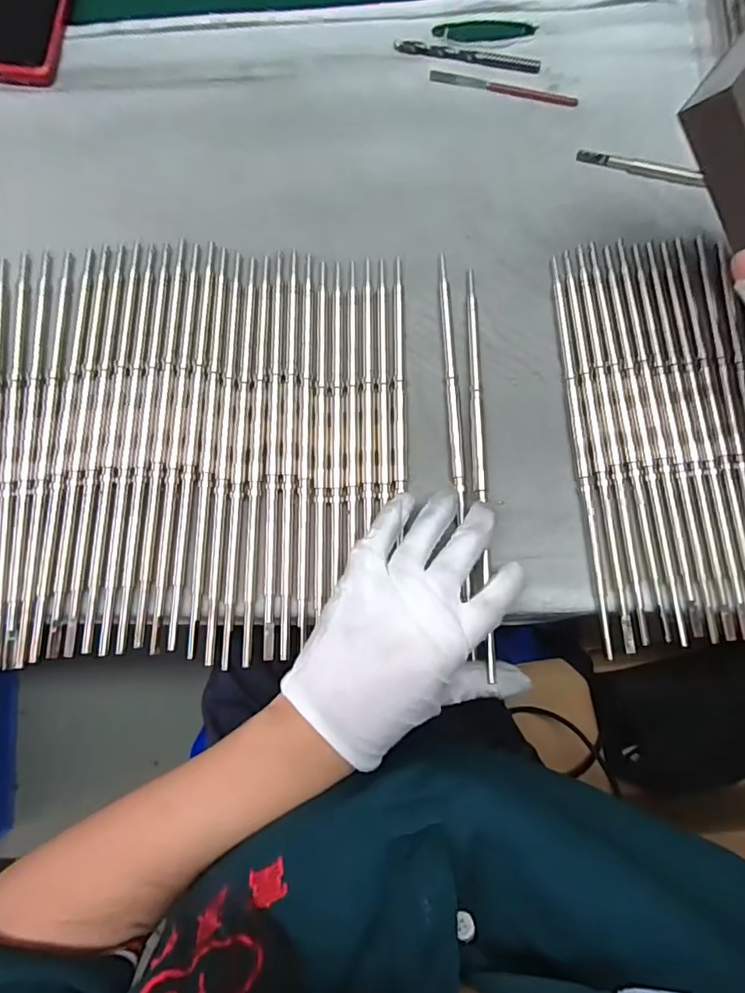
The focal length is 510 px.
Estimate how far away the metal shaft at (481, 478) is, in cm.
32.5
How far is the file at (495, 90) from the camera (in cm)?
37.7
